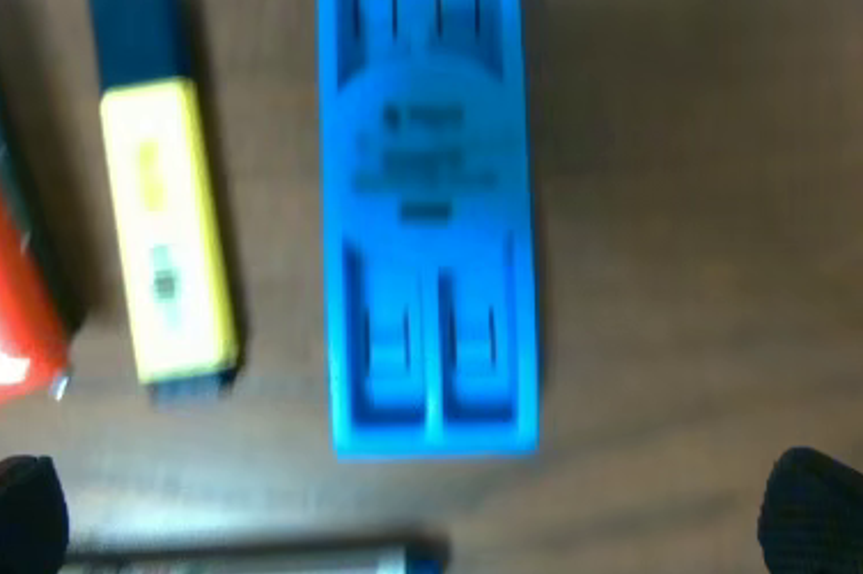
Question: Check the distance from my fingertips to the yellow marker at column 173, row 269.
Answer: About 0.12 meters.

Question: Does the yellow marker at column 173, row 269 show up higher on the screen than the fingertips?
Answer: Yep.

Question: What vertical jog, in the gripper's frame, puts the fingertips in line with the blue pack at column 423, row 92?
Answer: Up by 0.03 meters.

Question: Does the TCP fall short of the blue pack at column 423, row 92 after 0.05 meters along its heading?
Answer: Yep.

